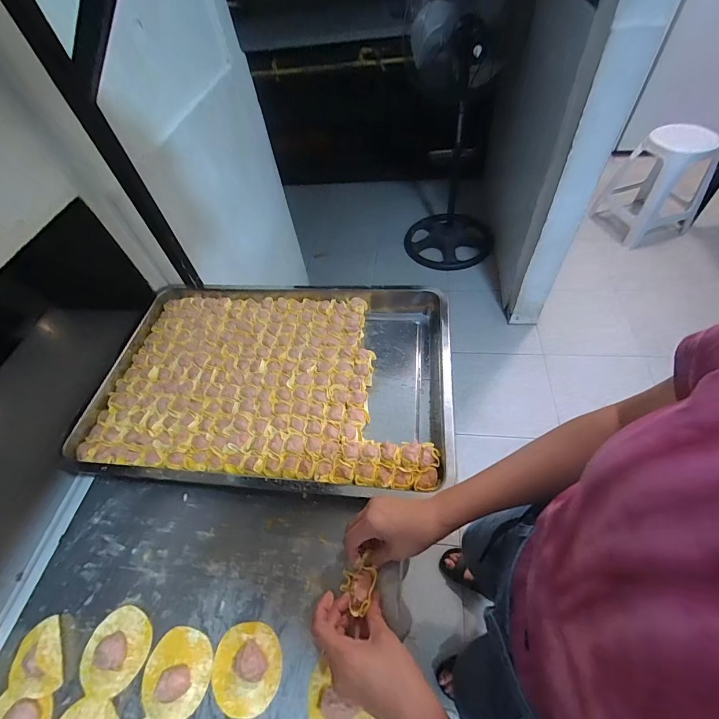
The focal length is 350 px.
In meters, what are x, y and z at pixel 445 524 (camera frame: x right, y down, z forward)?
(0.091, 0.176, 0.375)

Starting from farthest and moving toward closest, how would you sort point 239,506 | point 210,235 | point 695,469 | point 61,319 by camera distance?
point 210,235
point 61,319
point 239,506
point 695,469

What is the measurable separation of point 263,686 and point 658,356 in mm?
1685

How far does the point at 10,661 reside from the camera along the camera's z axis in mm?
426

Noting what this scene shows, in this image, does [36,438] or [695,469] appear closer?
[695,469]

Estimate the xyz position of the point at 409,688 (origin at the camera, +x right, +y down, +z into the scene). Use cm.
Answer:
(4.5, 29.3, 31.5)

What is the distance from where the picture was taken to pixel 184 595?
0.45m

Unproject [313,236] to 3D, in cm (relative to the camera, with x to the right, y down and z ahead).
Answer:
(-25.2, -67.3, 193.3)

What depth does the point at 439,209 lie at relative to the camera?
2.32m

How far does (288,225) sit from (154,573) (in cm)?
130.3

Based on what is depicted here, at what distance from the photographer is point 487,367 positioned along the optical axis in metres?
1.52

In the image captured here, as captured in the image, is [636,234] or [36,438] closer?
[36,438]

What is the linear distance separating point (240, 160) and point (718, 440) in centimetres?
128.1

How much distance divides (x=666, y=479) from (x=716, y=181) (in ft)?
7.06

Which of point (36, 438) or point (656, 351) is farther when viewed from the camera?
point (656, 351)

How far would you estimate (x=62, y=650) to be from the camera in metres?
0.42

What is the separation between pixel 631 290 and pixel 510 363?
2.553ft

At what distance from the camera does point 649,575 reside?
0.17 metres

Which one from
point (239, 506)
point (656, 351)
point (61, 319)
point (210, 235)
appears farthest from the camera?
point (656, 351)

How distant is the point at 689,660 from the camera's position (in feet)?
0.46

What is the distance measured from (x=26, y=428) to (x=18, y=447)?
36 millimetres

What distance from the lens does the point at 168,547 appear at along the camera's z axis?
484 mm

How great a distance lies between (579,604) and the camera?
205 mm
